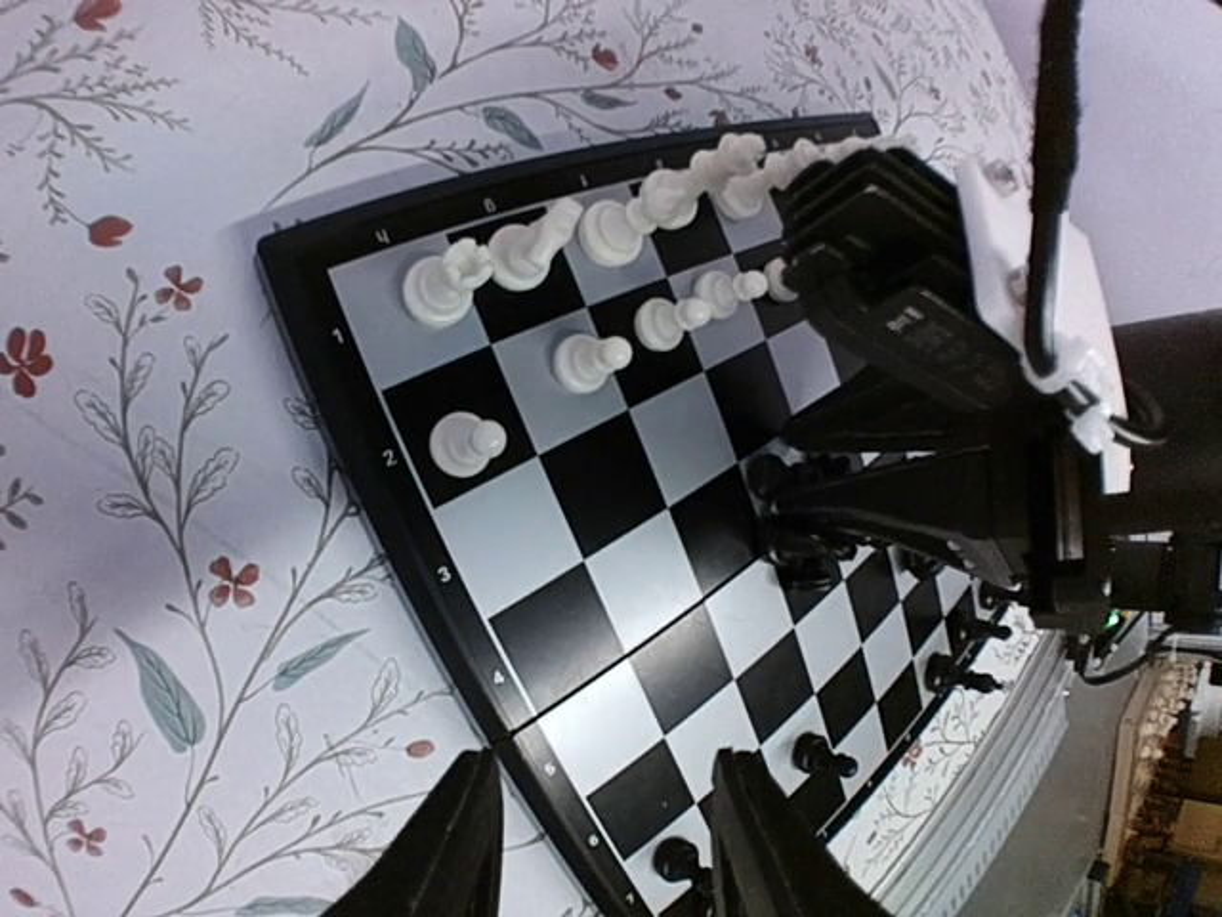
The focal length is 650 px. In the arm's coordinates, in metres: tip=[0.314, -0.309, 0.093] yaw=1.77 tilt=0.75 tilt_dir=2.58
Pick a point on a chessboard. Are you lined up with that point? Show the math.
Chessboard: pixel (617, 635)
Going straight down, the gripper lands at: (452, 671)
Offset right in the image ≈ 0.049 m
Offset up in the image ≈ 0.005 m
Image right, in the arm's axes = (cos(yaw), sin(yaw)) = (cos(1.77), sin(1.77)) = (-0.198, 0.980)
Image up, in the arm's axes = (-sin(yaw), cos(yaw)) = (-0.980, -0.198)
Move = offset right × image right + offset up × image up = 0.049 × (-0.198, 0.980) + 0.005 × (-0.980, -0.198) = (-0.015, 0.047) m
New position = tip + move = (0.314, -0.309) + (-0.015, 0.047) = (0.299, -0.262) m
Length of the move = √((-0.015)² + 0.047²) = 0.049 m
Lined up (within 0.02 m)? 0.049 ≥ 0.02, so no
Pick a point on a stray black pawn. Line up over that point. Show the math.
Stray black pawn: pixel (812, 749)
Going straight down, the gripper lands at: (452, 671)
Offset right in the image ≈ 0.132 m
Offset up in the image ≈ -0.052 m
Image right, in the arm's axes = (cos(yaw), sin(yaw)) = (cos(1.77), sin(1.77)) = (-0.198, 0.980)
Image up, in the arm's axes = (-sin(yaw), cos(yaw)) = (-0.980, -0.198)
Move = offset right × image right + offset up × image up = 0.132 × (-0.198, 0.980) + (-0.052) × (-0.980, -0.198) = (0.025, 0.140) m
New position = tip + move = (0.314, -0.309) + (0.025, 0.140) = (0.339, -0.169) m
Length of the move = √(0.025² + 0.140²) = 0.142 m
Lined up before moving (within 0.02 m)? 0.142 ≥ 0.02, so no
